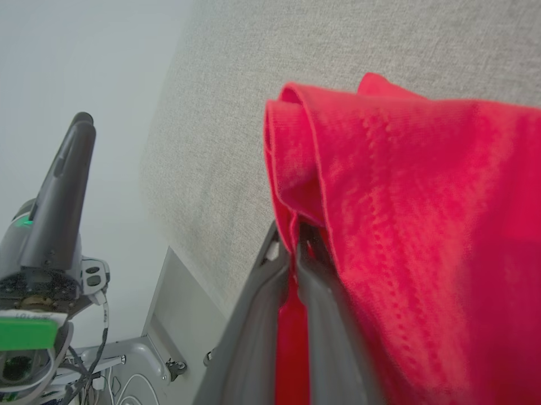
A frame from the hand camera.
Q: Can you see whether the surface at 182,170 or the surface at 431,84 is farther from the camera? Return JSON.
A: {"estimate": "surface at 182,170"}
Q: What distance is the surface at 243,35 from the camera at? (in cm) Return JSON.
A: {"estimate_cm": 27.1}
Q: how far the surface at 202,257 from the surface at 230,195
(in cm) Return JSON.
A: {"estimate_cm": 7.6}
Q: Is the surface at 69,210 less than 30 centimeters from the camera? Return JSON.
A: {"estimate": true}
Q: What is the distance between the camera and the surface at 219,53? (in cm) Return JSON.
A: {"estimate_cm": 29.9}
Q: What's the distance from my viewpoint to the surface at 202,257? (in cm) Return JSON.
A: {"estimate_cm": 27.7}
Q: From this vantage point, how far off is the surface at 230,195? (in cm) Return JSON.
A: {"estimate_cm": 24.6}
